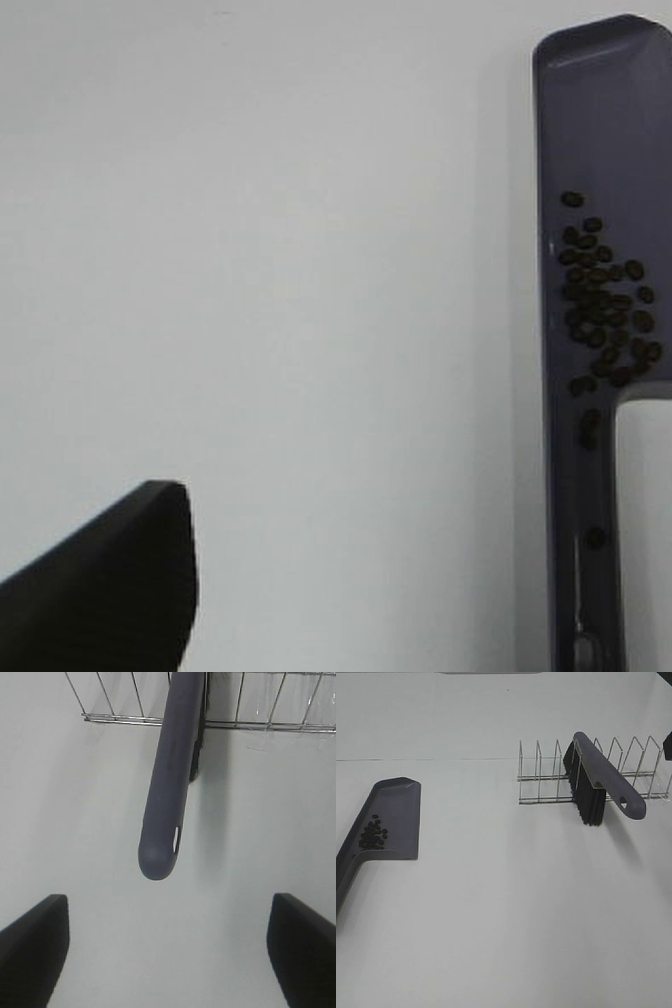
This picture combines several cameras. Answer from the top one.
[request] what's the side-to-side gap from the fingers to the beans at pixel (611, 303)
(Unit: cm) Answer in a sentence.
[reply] That's 8.0 centimetres right.
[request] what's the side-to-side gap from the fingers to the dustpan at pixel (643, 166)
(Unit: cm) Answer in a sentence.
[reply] That's 10.5 centimetres right.
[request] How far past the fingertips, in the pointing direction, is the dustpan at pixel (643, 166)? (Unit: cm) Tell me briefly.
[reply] Still 35.5 centimetres.
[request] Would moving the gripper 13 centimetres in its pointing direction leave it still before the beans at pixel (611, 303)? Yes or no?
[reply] Yes
